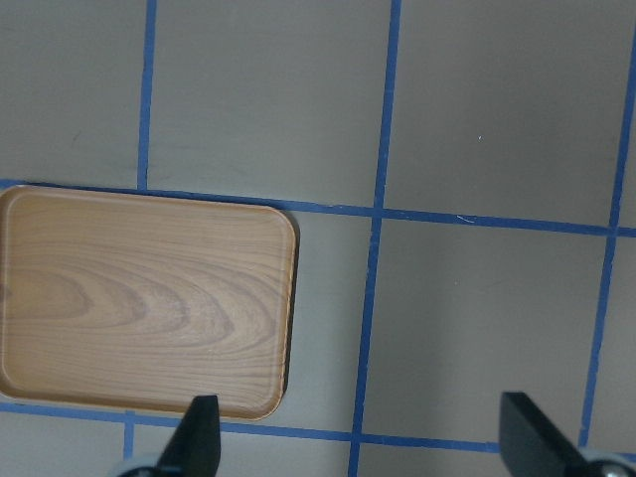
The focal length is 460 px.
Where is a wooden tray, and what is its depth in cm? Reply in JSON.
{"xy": [142, 302], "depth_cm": 48.4}
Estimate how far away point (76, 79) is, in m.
0.47
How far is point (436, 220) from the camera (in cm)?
47.7
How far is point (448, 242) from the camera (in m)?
0.48
